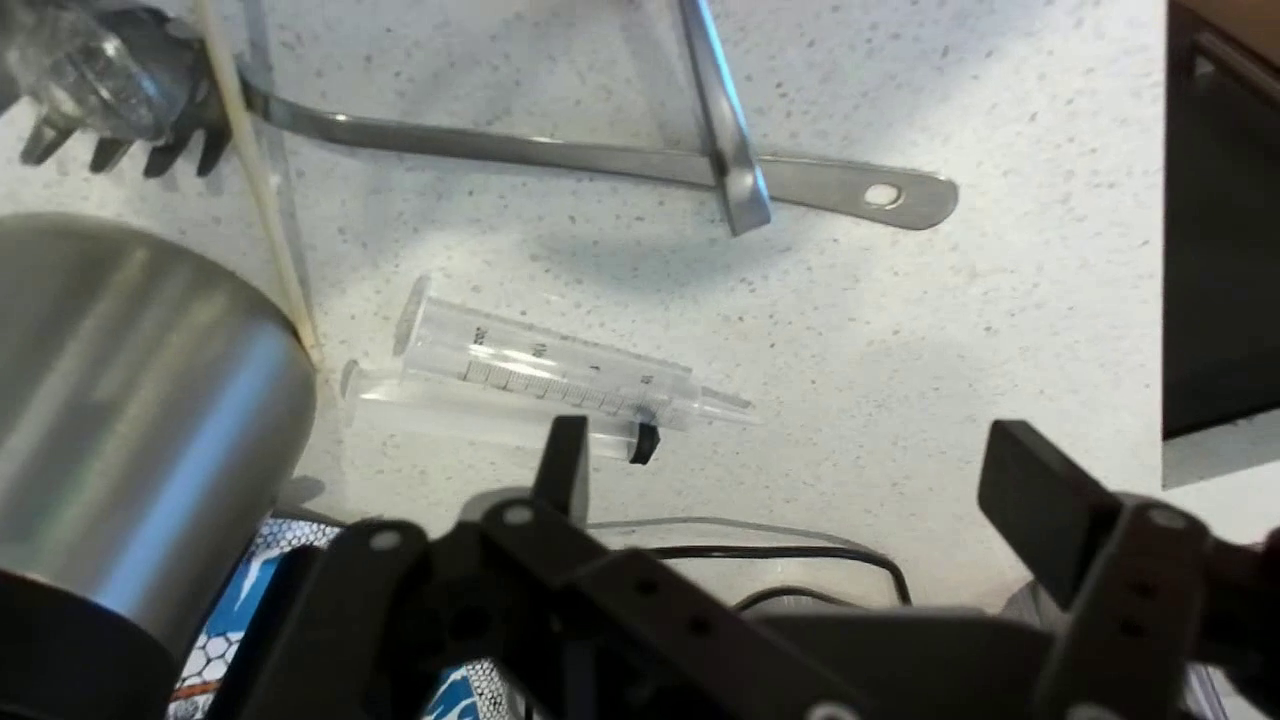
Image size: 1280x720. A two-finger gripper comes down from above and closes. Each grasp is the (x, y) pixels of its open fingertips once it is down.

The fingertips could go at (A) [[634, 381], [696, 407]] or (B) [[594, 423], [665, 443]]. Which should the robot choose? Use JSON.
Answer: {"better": "B", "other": "misses"}

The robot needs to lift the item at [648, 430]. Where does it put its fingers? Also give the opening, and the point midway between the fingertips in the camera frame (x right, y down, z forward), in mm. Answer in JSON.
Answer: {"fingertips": [[576, 432], [686, 425]], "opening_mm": 58, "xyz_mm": [-8, 35, 385]}

